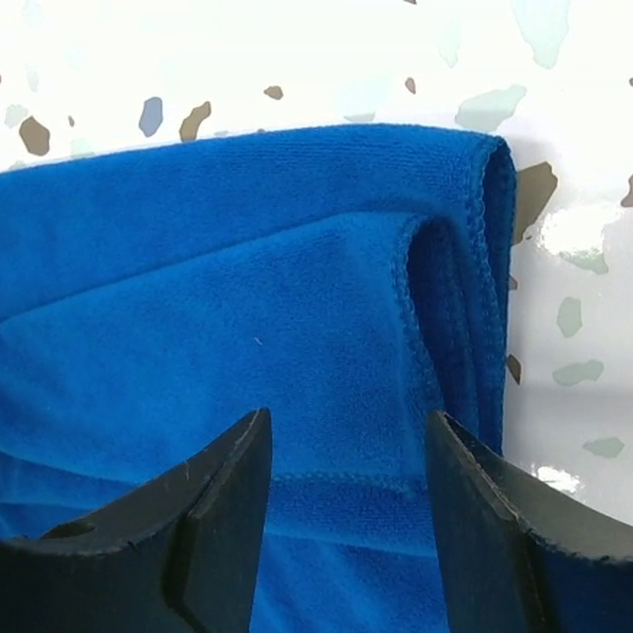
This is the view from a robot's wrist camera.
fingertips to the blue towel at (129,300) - 4.6 in
